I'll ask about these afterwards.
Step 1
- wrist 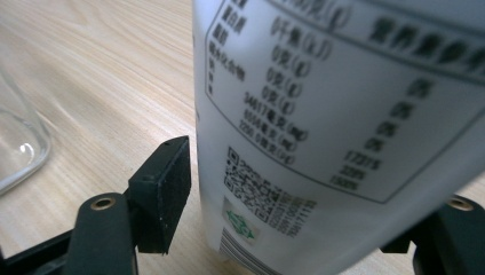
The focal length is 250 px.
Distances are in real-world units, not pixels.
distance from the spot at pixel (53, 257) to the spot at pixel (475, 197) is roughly 8.4in
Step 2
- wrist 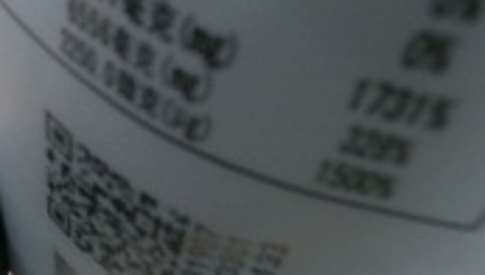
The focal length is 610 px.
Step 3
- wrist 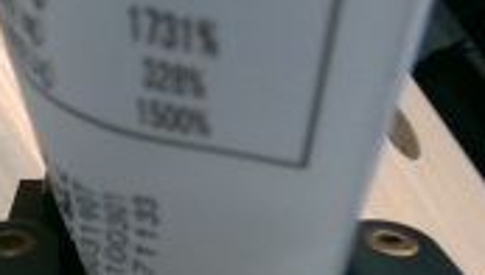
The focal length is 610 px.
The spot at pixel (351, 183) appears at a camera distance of 2.1in.
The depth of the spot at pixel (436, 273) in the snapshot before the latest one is 2.2in.
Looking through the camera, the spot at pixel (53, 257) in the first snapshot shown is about 2.4in away.
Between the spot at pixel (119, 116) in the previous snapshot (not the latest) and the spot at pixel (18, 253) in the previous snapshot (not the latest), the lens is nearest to the spot at pixel (119, 116) in the previous snapshot (not the latest).
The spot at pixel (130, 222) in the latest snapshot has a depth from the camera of 2.4in.
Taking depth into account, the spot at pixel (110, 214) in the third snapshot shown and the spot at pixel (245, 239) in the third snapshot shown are 0.5in apart.
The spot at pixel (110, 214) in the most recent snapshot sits 2.4in from the camera.
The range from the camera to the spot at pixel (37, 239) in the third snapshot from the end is 4.3in.
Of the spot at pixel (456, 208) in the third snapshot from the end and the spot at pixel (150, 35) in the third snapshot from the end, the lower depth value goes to the spot at pixel (456, 208) in the third snapshot from the end.
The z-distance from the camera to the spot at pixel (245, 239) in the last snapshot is 2.3in.
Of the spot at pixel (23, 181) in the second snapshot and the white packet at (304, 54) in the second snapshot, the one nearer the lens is the white packet at (304, 54) in the second snapshot.
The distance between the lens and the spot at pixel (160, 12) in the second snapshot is 1.7in.
